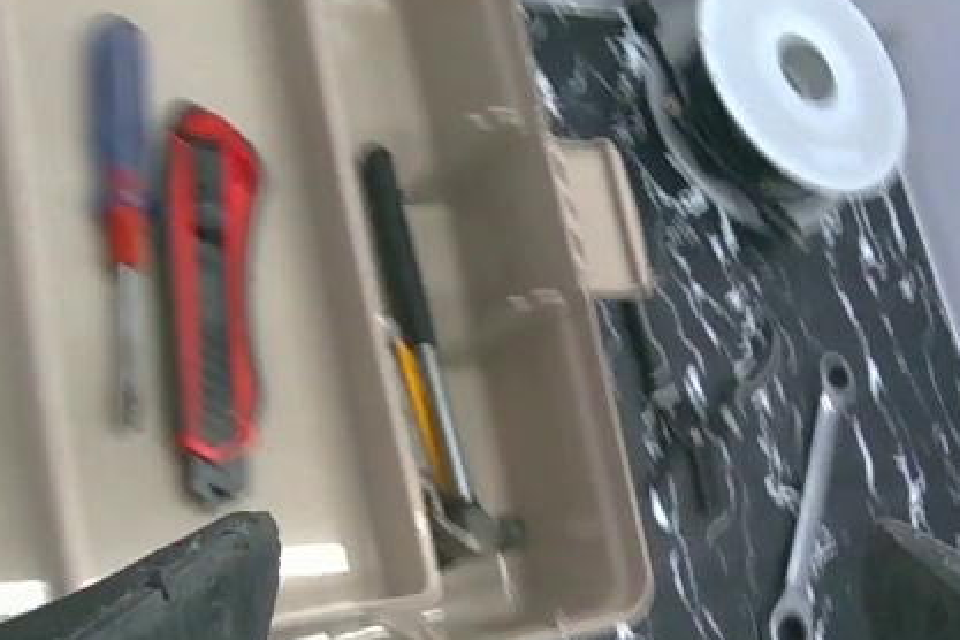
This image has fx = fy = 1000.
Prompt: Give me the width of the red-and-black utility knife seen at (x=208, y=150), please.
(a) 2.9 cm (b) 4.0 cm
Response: a

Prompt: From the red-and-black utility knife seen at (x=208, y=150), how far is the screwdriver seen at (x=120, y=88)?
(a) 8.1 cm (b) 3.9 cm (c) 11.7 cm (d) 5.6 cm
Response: b

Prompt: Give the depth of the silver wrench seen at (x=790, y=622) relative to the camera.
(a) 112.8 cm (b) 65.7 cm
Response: b

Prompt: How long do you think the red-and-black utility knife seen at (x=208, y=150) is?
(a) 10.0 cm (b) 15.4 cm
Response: b

